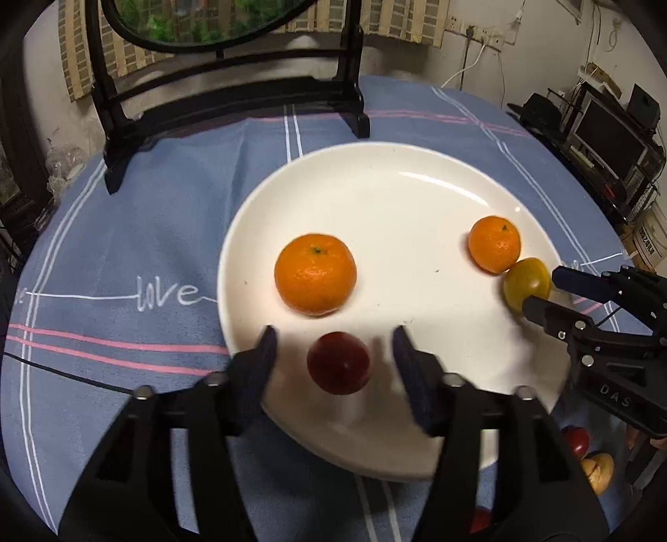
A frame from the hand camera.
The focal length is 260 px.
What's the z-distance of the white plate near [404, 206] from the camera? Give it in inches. I'd say 8.1 in.
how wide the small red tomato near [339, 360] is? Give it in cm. About 2.9 cm, judging by the image.
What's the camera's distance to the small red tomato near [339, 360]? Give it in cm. Somewhere near 11.0 cm.
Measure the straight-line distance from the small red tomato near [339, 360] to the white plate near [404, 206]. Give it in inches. Roughly 5.7 in.
